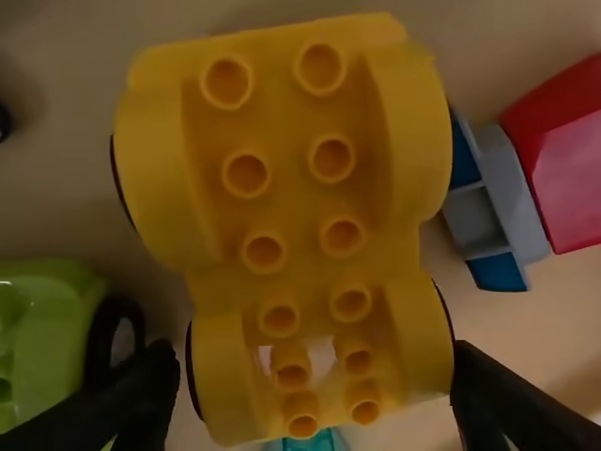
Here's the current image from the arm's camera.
Point [523, 241] vs point [425, 125]: is the first one nearer the camera?
[a] No
[b] Yes
a
delta depth point [113, 263] vs point [192, 44]?
[a] 56 mm
[b] 197 mm
[c] 105 mm
[d] 30 mm
d
How far back from the lens is point [487, 189]?
[a] 51 mm
[b] 83 mm
b
For this image, is point [22, 292] less than 50 mm away from the camera?
[a] No
[b] Yes
a
Guess how far point [480, 348] is from the lens.
[a] 119 mm
[b] 55 mm
a
Find the distance between point [480, 348] and point [192, 44].
[a] 249 mm
[b] 118 mm
[c] 526 mm
b
